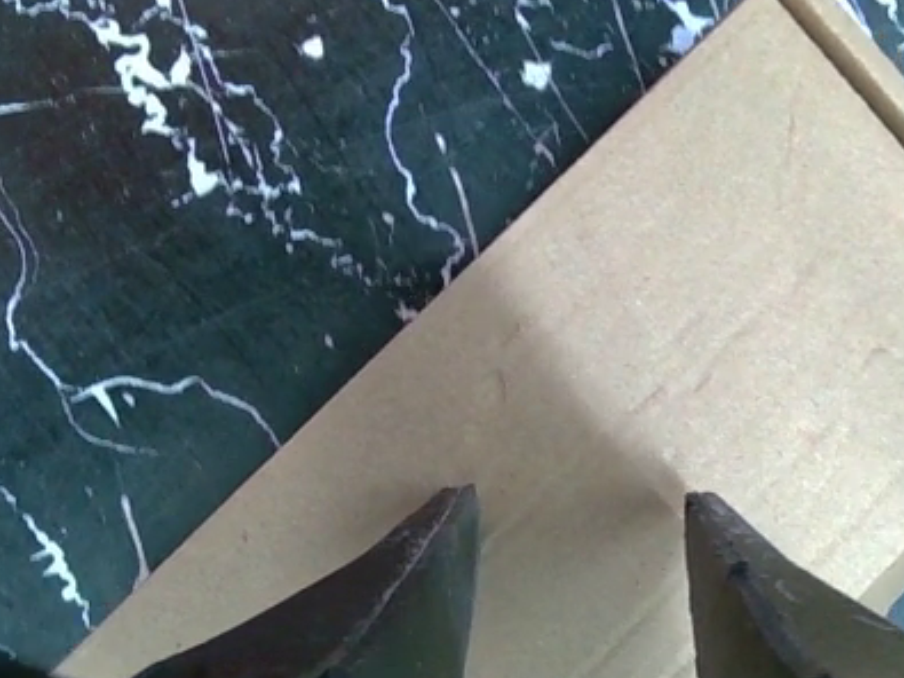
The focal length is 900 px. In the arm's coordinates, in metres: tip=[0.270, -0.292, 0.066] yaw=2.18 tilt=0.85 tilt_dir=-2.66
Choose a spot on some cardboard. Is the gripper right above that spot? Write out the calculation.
Cardboard: pixel (776, 305)
Spot straight below the gripper: (574, 507)
Gap right in the image ≈ 0.035 m
Gap up in the image ≈ 0.035 m
Image right, in the arm's axes = (cos(yaw), sin(yaw)) = (cos(2.18), sin(2.18)) = (-0.572, 0.820)
Image up, in the arm's axes = (-sin(yaw), cos(yaw)) = (-0.820, -0.572)
Move = gap right × image right + gap up × image up = 0.035 × (-0.572, 0.820) + 0.035 × (-0.820, -0.572) = (-0.049, 0.009) m
Goal = tip + move = (0.270, -0.292) + (-0.049, 0.009) = (0.221, -0.283) m
Distance to move = √((-0.049)² + 0.009²) = 0.050 m
Lined up (within 0.02 m)? 0.050 ≥ 0.02, so no
